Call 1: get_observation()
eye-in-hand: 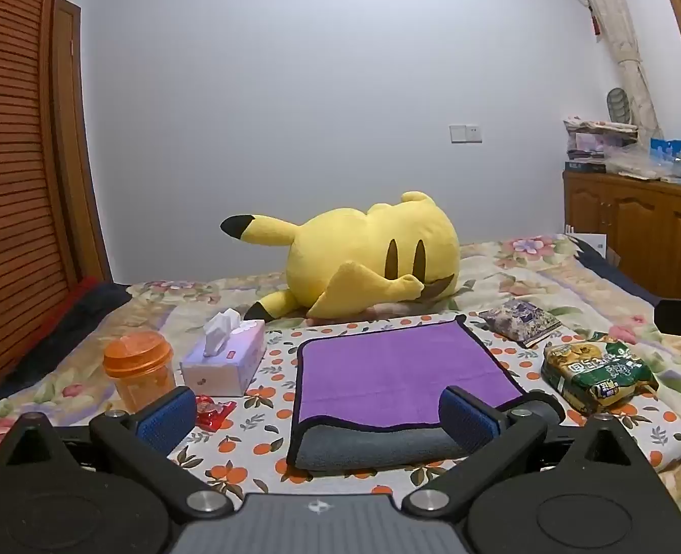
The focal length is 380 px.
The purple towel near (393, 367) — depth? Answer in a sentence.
The estimated depth of the purple towel near (393, 367) from the camera is 546 mm.
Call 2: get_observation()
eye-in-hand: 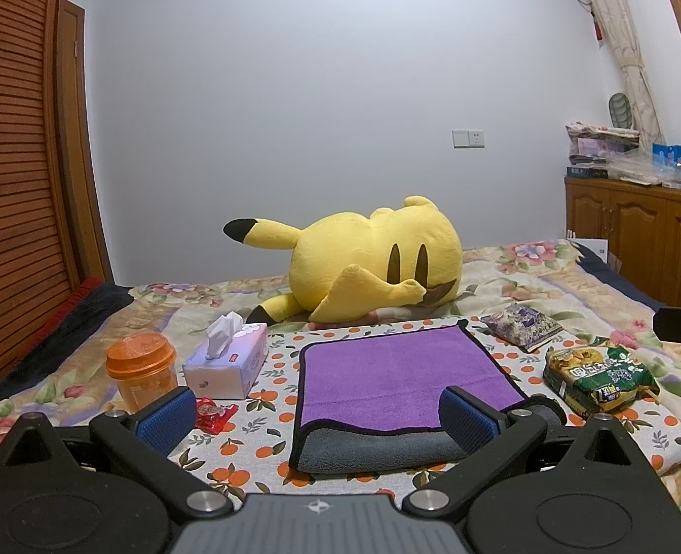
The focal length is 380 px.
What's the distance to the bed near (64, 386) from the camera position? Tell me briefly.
The bed near (64, 386) is at a depth of 517 mm.
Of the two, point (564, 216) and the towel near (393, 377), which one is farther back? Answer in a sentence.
Of point (564, 216) and the towel near (393, 377), the more remote from the camera is point (564, 216).
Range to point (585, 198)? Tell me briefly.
In camera coordinates, point (585, 198) has a depth of 1674 mm.
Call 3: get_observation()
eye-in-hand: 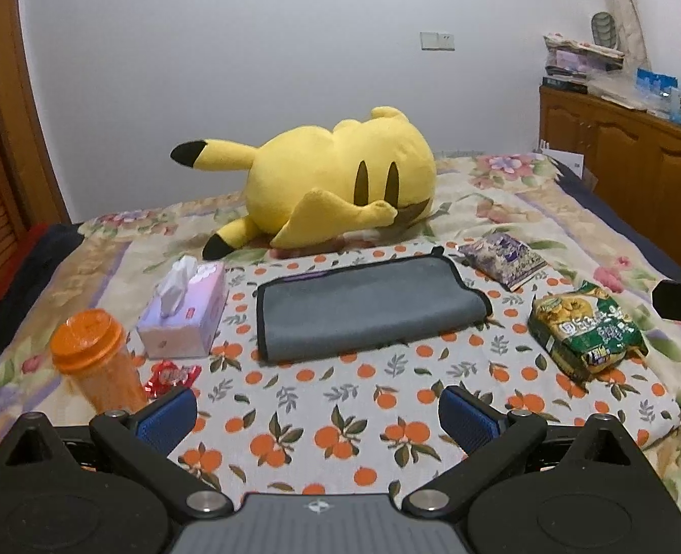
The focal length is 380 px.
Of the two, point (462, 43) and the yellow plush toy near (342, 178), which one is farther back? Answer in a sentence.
Measured from the camera, the farther of point (462, 43) and the yellow plush toy near (342, 178) is point (462, 43).
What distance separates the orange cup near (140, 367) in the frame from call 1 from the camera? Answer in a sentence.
Relative to the camera, the orange cup near (140, 367) in the frame from call 1 sits at a depth of 344 mm.
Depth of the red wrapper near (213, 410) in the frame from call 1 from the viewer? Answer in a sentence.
Looking through the camera, the red wrapper near (213, 410) in the frame from call 1 is about 450 mm away.
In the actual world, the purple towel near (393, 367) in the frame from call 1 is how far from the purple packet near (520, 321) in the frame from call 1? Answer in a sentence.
The estimated distance from the purple packet near (520, 321) in the frame from call 1 to the purple towel near (393, 367) in the frame from call 1 is 241 mm.
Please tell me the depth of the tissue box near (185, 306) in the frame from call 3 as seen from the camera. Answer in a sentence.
The tissue box near (185, 306) in the frame from call 3 sits 464 mm from the camera.
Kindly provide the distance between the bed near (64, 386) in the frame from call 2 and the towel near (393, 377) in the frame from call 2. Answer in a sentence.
The bed near (64, 386) in the frame from call 2 and the towel near (393, 377) in the frame from call 2 sit about 570 mm from each other.
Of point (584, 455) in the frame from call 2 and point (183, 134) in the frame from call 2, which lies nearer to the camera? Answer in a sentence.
Weighing point (584, 455) in the frame from call 2 against point (183, 134) in the frame from call 2 for camera distance, the nearer is point (584, 455) in the frame from call 2.
